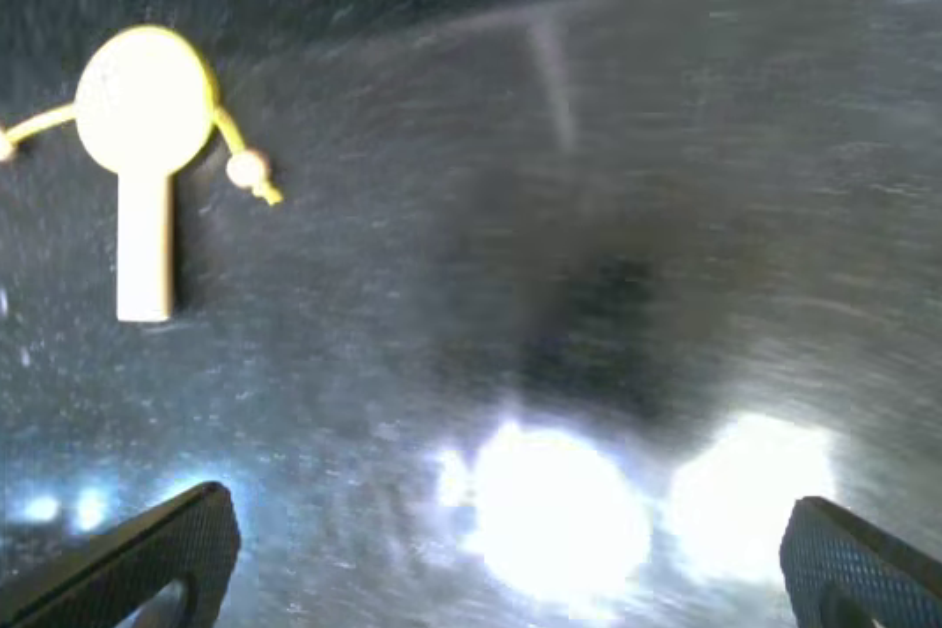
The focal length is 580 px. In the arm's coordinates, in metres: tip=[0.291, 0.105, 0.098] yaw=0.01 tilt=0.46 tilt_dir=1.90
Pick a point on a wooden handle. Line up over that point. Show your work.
Wooden handle: at (143, 187)
Where the gripper would land: (556, 399)
Offset right in the picture: about -0.139 m
Offset up in the picture: about 0.068 m
Picture right, in the arm's axes = (cos(yaw), sin(yaw)) = (cos(0.01), sin(0.01)) = (1.000, 0.010)
Picture up, in the arm's axes = (-sin(yaw), cos(yaw)) = (-0.010, 1.000)
Move = offset right * picture right + offset up * picture up = -0.139 * (1.000, 0.010) + 0.068 * (-0.010, 1.000) = (-0.140, 0.067) m
New position = tip + move = (0.291, 0.105) + (-0.140, 0.067) = (0.151, 0.172) m
Length of the move = sqrt((-0.140)^2 + 0.067^2) = 0.155 m
Lined up before the move (within 0.02 m)? 0.155 >= 0.02, so no
